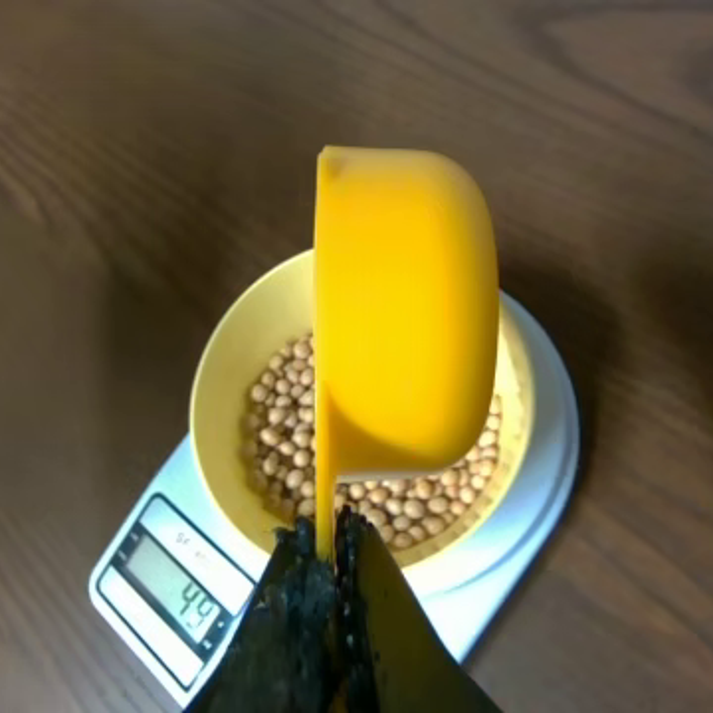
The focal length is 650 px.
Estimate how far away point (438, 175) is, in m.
0.106
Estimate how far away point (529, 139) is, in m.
0.329
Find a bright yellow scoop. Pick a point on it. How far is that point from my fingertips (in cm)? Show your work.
Where the fingertips would meet: at (309, 589), depth ≈ 9.5 cm
Bright yellow scoop: at (403, 234), depth ≈ 9.8 cm
Ahead = object depth − fingertip depth = 9.8 − 9.5 = 0.3 cm
Right of the fingertips ≈ 1.4 cm
Down from the fingertips ≈ -5.3 cm
Distance = √(ahead² + right² + down²) = √(0.3² + 1.4² + (-5.3)²) = 5.5 cm
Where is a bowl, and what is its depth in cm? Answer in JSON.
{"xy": [266, 317], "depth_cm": 25.5}
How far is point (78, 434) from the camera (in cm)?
35.4
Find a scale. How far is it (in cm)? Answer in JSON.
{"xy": [179, 571], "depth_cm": 28.6}
